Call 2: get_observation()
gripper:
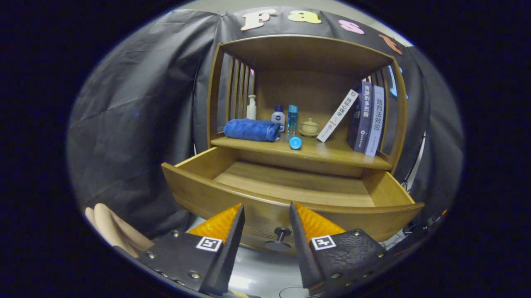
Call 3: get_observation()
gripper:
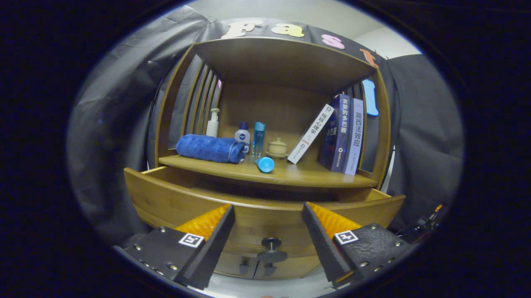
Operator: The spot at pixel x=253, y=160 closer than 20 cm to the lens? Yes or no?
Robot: no
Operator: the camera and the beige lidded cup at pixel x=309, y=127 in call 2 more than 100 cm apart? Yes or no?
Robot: no
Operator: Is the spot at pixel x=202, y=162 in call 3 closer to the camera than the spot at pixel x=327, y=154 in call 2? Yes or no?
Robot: yes
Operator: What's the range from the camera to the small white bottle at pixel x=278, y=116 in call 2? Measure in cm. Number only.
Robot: 59.9
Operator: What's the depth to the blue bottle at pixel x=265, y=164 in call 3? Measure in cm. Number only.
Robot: 27.4
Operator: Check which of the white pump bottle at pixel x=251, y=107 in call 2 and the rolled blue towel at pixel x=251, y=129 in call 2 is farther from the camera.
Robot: white pump bottle
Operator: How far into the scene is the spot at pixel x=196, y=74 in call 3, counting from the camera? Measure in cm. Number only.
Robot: 32.0
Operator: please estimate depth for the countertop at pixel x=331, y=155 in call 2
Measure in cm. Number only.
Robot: 33.8
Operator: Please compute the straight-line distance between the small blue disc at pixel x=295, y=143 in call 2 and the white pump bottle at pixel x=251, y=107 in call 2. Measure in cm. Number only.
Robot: 34.6
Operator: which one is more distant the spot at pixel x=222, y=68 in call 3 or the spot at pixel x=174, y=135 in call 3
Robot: spot at pixel x=174, y=135 in call 3
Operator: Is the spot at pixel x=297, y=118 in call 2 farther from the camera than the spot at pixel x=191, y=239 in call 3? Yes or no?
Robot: yes
